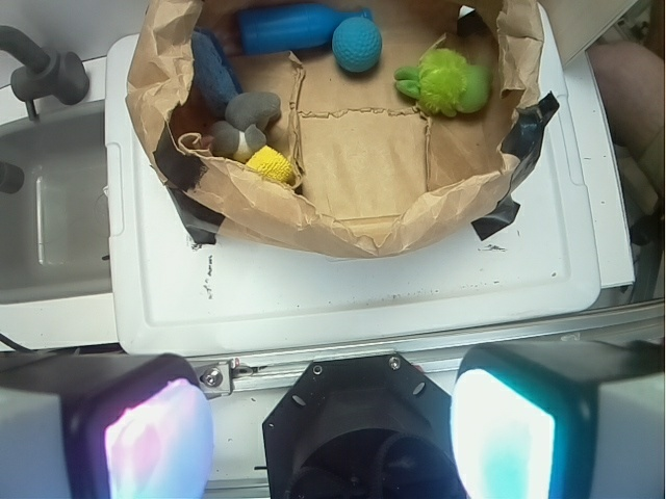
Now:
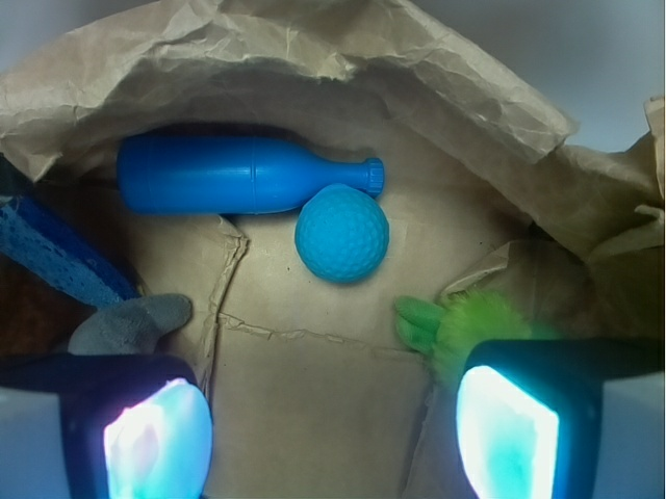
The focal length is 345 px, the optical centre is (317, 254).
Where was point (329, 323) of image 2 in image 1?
[360, 103]
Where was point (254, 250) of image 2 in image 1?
[308, 74]
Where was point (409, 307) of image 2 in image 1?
[401, 71]
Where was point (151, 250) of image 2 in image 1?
[249, 87]
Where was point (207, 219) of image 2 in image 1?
[279, 64]
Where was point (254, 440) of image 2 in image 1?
[332, 177]
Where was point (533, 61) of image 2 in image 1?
out of view
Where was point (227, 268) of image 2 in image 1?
[296, 84]
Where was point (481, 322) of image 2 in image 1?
[438, 58]
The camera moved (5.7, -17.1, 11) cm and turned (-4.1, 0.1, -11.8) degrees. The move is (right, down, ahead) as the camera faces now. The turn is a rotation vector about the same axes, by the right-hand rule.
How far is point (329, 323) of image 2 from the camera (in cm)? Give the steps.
In image 1: (360, 103)
Lens distortion: small
With the camera's turn undone = (360, 103) rotated by (4.1, -0.1, 11.8) degrees = (394, 85)
Parallax in y = 85 - 323 = -238 px
Pixels from centre = 85 - 254 = -169 px
Depth = (focal length * move down - pixels from centre * move ahead) / parallax = (345 * (-17.1) - (-169) * 11) / (-238) = (-5899.5 - (-1859)) / (-238) = -4040.5 / (-238) = 17.0 cm
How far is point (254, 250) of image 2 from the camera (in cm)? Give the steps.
In image 1: (308, 74)
Lens distortion: small
With the camera's turn undone = (308, 74) rotated by (4.1, -0.1, 11.8) degrees = (348, 44)
Parallax in y = 44 - 250 = -206 px
Pixels from centre = 44 - 254 = -210 px
Depth = (focal length * move down - pixels from centre * move ahead) / parallax = (345 * (-17.1) - (-210) * 11) / (-206) = (-5899.5 - (-2310)) / (-206) = -3589.5 / (-206) = 17.4 cm
